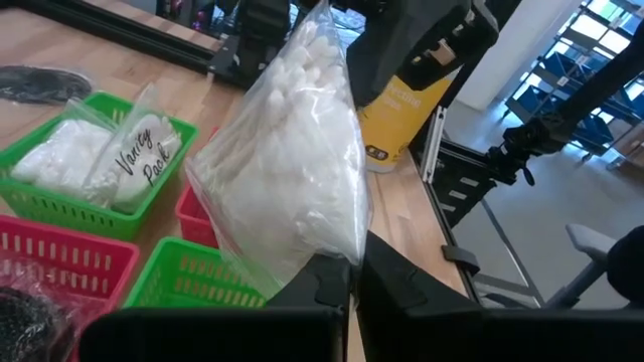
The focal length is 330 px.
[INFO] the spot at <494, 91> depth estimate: 396.3 cm
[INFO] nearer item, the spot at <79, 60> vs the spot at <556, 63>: The spot at <79, 60>
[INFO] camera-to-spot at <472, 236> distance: 206.9 cm
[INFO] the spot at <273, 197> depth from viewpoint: 9.5 cm
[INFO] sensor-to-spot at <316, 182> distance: 9.0 cm
